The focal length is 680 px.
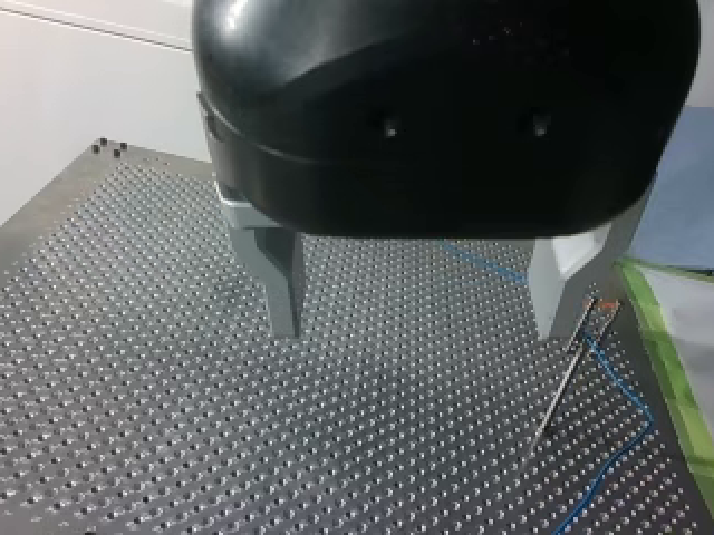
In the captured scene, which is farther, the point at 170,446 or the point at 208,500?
the point at 170,446

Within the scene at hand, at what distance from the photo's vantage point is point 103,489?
530mm

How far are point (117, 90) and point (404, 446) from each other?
1.208 metres

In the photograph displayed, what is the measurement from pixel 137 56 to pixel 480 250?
0.923 metres

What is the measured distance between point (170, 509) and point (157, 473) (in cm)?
3.7

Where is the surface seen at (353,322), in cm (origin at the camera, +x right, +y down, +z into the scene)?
(-0.4, 6.3, 78.1)

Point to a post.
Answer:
(567,373)

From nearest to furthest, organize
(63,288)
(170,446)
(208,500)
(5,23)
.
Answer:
1. (208,500)
2. (170,446)
3. (63,288)
4. (5,23)

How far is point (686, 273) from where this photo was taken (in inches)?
42.81

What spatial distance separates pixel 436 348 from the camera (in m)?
0.768

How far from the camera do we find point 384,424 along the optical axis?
649mm

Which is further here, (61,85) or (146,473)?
(61,85)

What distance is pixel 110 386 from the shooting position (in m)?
0.622

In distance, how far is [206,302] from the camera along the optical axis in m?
0.759

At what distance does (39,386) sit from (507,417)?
44.8 centimetres

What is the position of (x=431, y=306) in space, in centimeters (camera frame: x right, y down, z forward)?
(9.3, 4.9, 84.2)

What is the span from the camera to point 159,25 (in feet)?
4.759

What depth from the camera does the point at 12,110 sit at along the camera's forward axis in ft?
5.194
